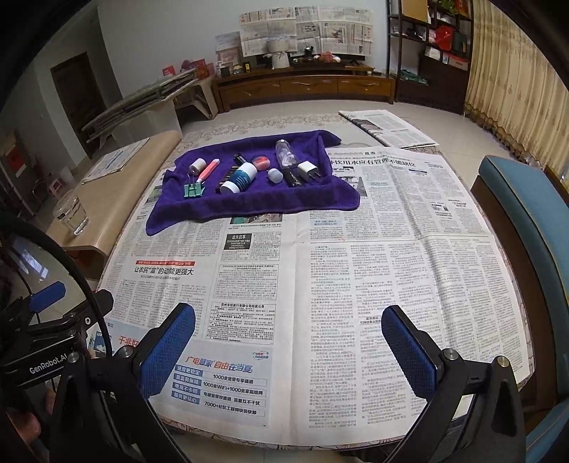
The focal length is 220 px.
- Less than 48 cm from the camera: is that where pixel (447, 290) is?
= Yes
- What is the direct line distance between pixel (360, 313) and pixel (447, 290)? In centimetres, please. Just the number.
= 13.4
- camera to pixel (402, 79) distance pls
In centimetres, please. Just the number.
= 159.3
